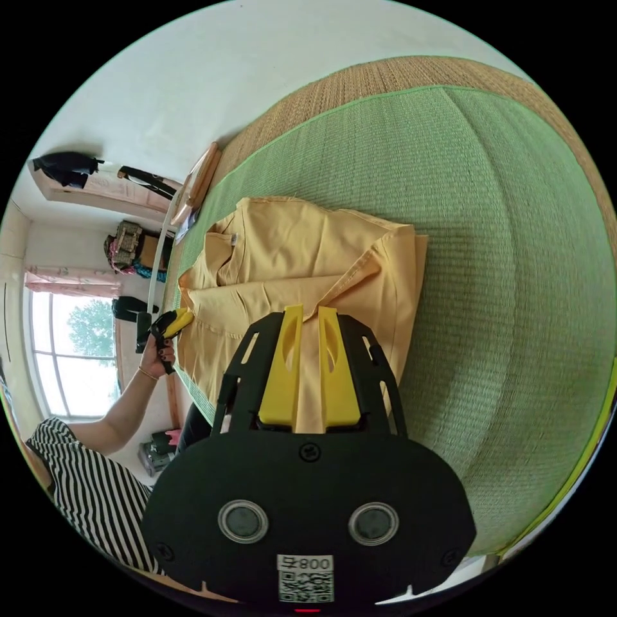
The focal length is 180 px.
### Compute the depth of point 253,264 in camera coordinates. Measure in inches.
About 14.6 inches.

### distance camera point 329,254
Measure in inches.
About 9.9 inches.

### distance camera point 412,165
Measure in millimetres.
About 190 millimetres.

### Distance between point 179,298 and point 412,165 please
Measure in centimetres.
About 104.1 centimetres.

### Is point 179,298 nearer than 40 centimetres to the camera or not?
No.

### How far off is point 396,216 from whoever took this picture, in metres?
About 0.211 metres.

